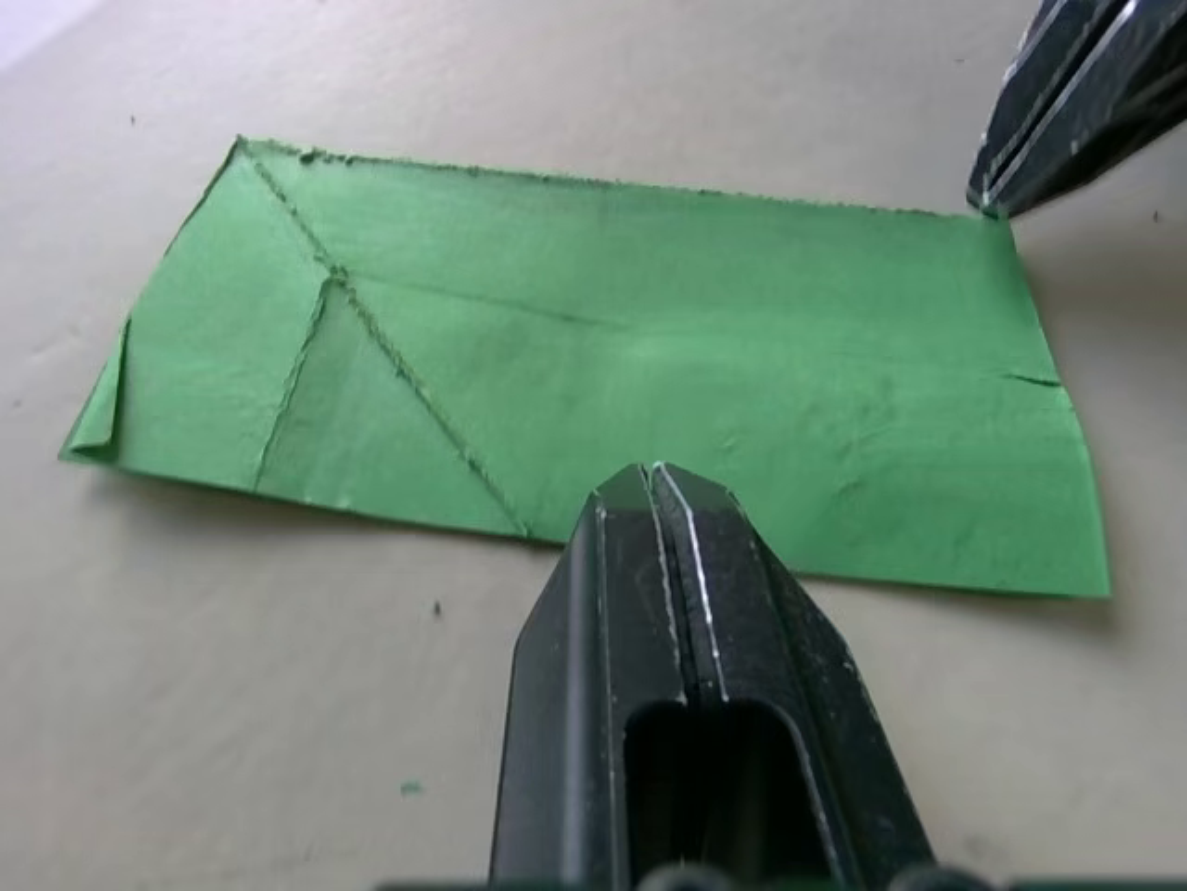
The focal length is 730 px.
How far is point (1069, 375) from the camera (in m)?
0.116
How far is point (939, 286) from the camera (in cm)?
12.8
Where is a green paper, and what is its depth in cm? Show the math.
Location: (381, 338)
Edges: (130, 314), (1074, 415)
Size in pixels = √((1074 − 130)² + (415 − 314)²) = 949 px
Real size ≈ 15.2 cm
Distance = focal length × real size ÷ size in pixels = 730 × 15.2 ÷ 949 = 11.7 cm
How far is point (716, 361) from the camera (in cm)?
11.6
